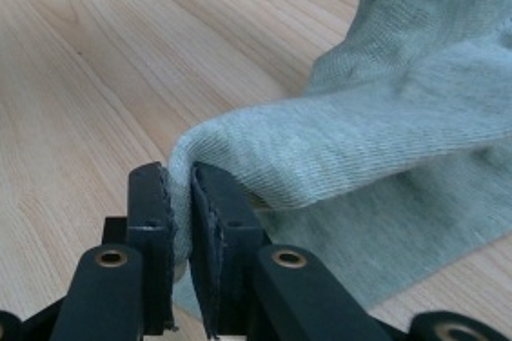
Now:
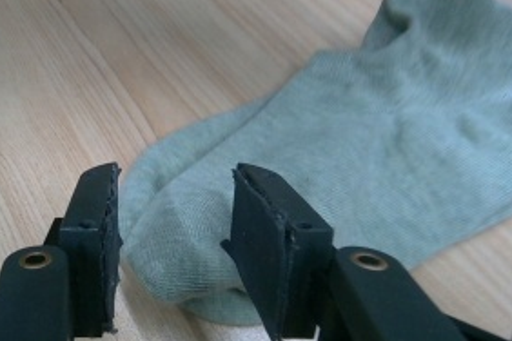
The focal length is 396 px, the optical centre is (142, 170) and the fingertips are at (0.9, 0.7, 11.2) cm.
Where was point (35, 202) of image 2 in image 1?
[68, 242]
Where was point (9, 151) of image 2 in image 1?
[44, 197]
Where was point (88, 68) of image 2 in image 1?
[108, 113]
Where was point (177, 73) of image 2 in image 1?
[189, 108]
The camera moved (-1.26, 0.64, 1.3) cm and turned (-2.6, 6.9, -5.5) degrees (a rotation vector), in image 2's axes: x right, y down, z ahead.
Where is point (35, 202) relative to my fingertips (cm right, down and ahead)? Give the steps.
In image 1: (68, 242)
Lens distortion: small
Without the rotation = (68, 242) rotated by (2.6, -6.9, 5.5) degrees = (12, 216)
Parallax in x = 12 - 35 = -23 px
Pixels from centre = 12 - 142 = -130 px
Depth = (focal length * move right - pixels from centre * move ahead) / parallax = (396 * (-1.26) - (-130) * 1.3) / (-23) = (-498.96 - (-169)) / (-23) = -329.96 / (-23) = 14.3 cm
Right of the camera = (x - centre x) * depth / focal length = (35 - 142) * 14.3 / 396 = -3.9 cm
Down from the camera = (y - centre y) * depth / focal length = (202 - 170) * 14.3 / 396 = 1.2 cm
From the fingertips = (right, down, depth) - fingertips = (-3.9, 1.2, 14.3) - (0.9, 0.7, 11.2) = (-4.8, 0.5, 3.1) cm
Between the fingers? no
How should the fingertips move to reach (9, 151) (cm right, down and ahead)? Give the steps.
In image 1: (44, 197)
Lens distortion: small
Without the rotation = (44, 197) rotated by (2.6, -6.9, 5.5) degrees = (-10, 167)
Parallax in x = -10 - 9 = -19 px
Pixels from centre = -10 - 142 = -152 px
Depth = (focal length * move right - pixels from centre * move ahead) / parallax = (396 * (-1.26) - (-152) * 1.3) / (-19) = (-498.96 - (-197.6)) / (-19) = -301.36 / (-19) = 15.9 cm
Right of the camera = (x - centre x) * depth / focal length = (9 - 142) * 15.9 / 396 = -5.3 cm
Down from the camera = (y - centre y) * depth / focal length = (151 - 170) * 15.9 / 396 = -0.8 cm
From the fingertips = (right, down, depth) - fingertips = (-5.3, -0.8, 15.9) - (0.9, 0.7, 11.2) = (-6.2, -1.5, 4.7) cm
Between the fingers? no
